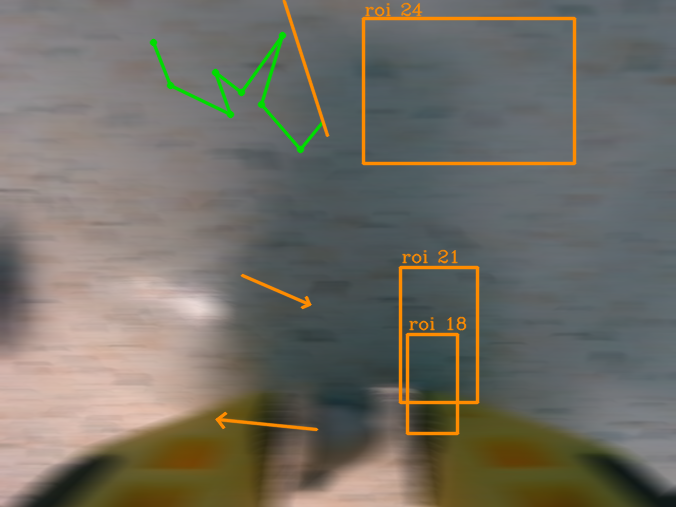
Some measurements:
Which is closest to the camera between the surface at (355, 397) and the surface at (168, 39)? The surface at (168, 39).
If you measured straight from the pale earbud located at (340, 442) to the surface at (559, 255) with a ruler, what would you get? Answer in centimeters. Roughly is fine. 6 cm.
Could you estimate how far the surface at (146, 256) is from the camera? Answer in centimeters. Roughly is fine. 9 cm.
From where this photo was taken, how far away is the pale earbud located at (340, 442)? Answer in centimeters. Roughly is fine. 9 cm.
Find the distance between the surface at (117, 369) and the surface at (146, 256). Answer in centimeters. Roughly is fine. 3 cm.
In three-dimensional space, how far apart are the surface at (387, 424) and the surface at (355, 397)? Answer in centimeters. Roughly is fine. 1 cm.
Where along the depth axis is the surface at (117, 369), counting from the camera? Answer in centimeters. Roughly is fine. 10 cm.
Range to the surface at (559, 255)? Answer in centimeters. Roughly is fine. 8 cm.
